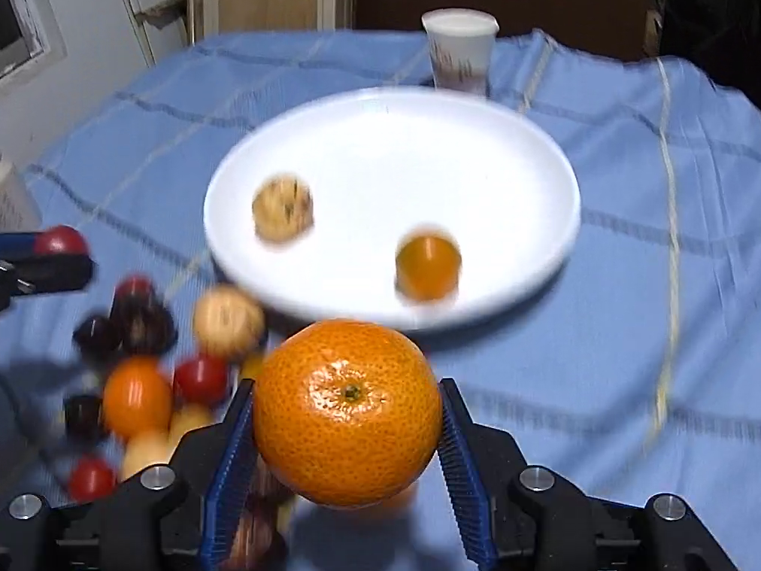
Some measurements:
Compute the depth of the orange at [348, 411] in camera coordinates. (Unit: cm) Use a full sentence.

Relative to the camera, the orange at [348, 411] sits at a depth of 9.4 cm.

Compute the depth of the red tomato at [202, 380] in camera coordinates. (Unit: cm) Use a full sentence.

Relative to the camera, the red tomato at [202, 380] sits at a depth of 22.8 cm.

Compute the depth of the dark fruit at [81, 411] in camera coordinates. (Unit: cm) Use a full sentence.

Relative to the camera, the dark fruit at [81, 411] sits at a depth of 21.7 cm.

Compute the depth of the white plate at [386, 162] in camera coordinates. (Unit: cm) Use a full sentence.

Relative to the camera, the white plate at [386, 162] sits at a depth of 36.9 cm.

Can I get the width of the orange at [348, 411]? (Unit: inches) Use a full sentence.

The orange at [348, 411] has a width of 1.7 in.

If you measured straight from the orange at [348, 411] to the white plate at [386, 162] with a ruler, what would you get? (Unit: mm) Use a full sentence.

A straight line from the orange at [348, 411] to the white plate at [386, 162] would be 301 mm long.

